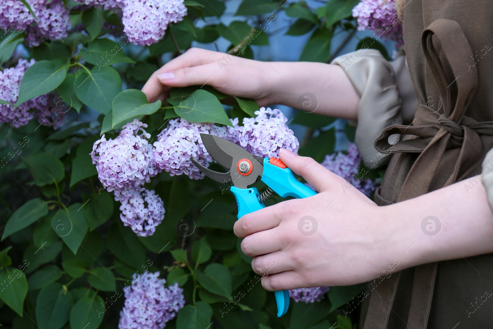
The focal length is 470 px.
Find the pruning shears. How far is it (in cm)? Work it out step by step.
Position in the image: (248, 176)
Endpoints: (213, 135), (288, 306)
Span in pixels = √((288 - 213)² + (306 - 135)²) = 187 px
True span ≈ 18.9 cm
Depth = focal length · true span / span in pixels = 470 · 18.9 / 187 = 47.5 cm
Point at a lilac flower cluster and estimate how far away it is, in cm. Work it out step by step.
Position in the image: (243, 136)
Endpoints: (155, 152), (290, 129)
Span in pixels = √((290 - 155)² + (152 - 129)²) = 137 px
True span ≈ 14.7 cm
Depth = focal length · true span / span in pixels = 470 · 14.7 / 137 = 50.4 cm
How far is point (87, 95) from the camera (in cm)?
54.6
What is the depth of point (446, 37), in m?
0.408
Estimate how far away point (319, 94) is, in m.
0.592
